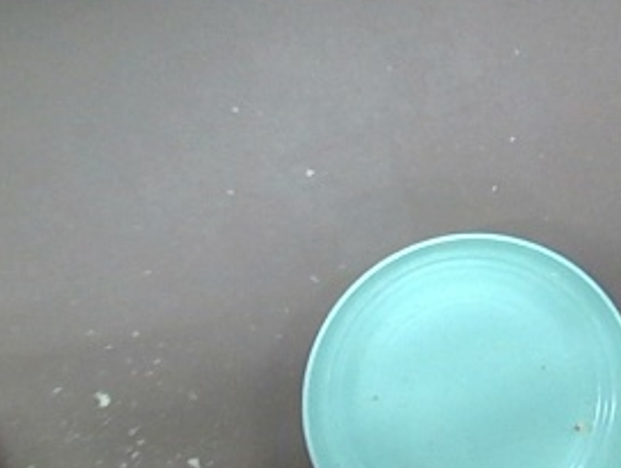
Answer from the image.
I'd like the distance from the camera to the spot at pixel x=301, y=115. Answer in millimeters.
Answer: 527mm
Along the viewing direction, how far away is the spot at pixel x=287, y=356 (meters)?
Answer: 0.532m
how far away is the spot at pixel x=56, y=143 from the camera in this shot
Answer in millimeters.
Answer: 536mm
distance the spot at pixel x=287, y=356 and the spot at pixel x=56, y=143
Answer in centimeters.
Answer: 18.2cm
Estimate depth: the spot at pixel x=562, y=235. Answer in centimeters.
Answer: 51.9cm
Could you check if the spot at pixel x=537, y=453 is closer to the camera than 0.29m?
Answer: no
